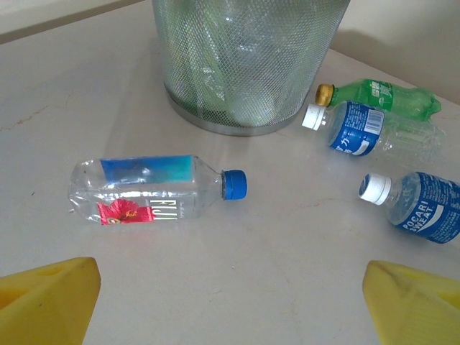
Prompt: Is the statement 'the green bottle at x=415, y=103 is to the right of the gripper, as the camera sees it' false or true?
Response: true

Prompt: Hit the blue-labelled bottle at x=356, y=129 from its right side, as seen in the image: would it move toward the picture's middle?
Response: yes

